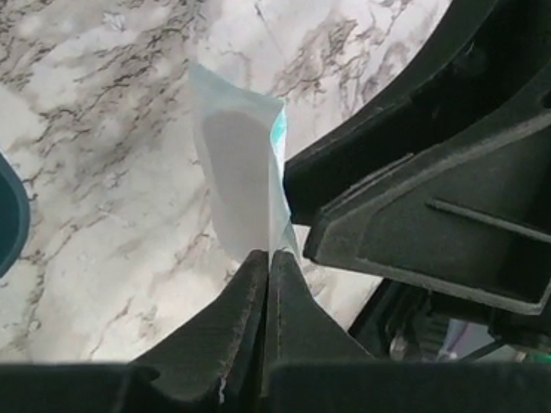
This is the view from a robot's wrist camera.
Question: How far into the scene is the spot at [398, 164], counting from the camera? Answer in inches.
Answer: Approximately 6.3 in.

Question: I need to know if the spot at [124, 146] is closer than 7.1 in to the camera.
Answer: No

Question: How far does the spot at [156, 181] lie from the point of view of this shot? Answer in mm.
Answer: 280 mm, roughly.

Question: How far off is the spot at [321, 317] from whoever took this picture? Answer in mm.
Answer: 99 mm or so.

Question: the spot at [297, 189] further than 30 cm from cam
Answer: No

